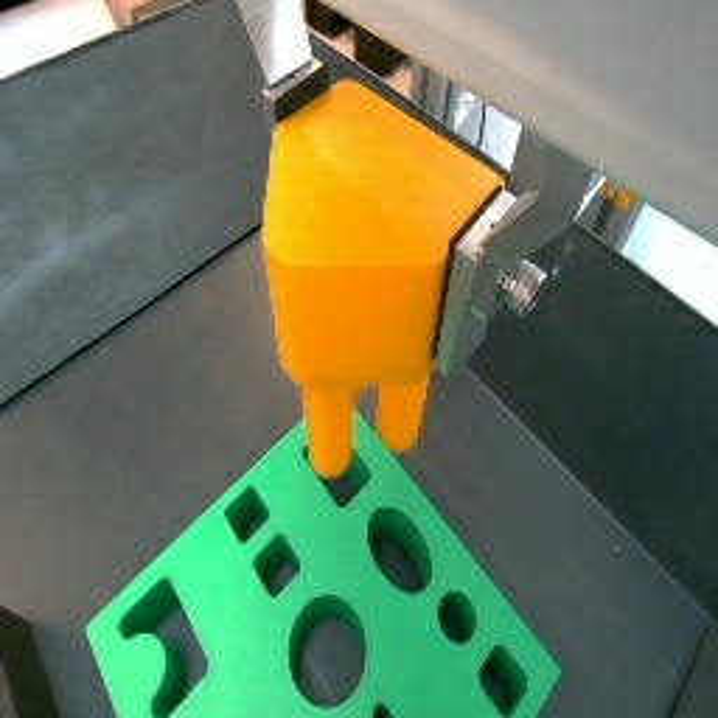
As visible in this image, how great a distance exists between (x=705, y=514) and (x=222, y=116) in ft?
1.842

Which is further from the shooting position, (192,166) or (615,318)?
(192,166)

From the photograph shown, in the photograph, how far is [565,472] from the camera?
41.4 cm

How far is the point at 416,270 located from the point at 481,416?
0.352 meters

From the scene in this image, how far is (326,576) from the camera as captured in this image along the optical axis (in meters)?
0.319

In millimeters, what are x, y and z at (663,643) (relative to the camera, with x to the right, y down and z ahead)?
(250, 171, 347)

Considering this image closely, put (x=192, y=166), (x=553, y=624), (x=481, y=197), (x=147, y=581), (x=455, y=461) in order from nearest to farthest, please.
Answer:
(x=481, y=197), (x=147, y=581), (x=553, y=624), (x=455, y=461), (x=192, y=166)

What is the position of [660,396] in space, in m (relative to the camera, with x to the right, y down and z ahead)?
(0.231, 0.021, 0.324)

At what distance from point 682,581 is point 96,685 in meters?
0.476

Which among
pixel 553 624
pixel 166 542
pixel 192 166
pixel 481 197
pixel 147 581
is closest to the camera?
pixel 481 197

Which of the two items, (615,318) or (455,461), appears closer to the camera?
(615,318)

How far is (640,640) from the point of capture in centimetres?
34.7

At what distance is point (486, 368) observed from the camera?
448 mm

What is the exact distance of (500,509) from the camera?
39.7cm

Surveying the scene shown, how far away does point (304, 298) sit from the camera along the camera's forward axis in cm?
11.9

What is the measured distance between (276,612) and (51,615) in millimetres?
196

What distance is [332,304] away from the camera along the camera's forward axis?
0.396 ft

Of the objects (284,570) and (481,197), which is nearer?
(481,197)

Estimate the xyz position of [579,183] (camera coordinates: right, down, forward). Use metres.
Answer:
(0.050, -0.029, 0.095)

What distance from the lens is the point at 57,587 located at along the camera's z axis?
36.1 cm

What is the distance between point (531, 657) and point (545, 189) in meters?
0.279

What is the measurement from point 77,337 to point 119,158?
0.500ft

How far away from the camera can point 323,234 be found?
0.117 metres
